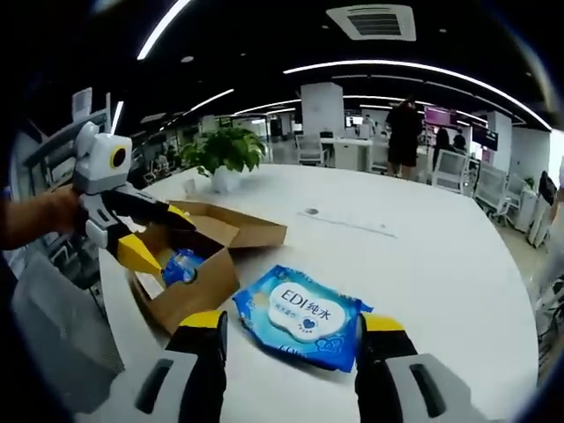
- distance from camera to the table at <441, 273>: 28.2 centimeters
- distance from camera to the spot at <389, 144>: 223.9 centimeters
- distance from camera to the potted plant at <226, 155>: 68.1 centimeters
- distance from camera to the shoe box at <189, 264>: 28.2 centimeters
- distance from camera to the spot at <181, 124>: 484.5 centimeters
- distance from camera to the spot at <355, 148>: 276.8 centimeters
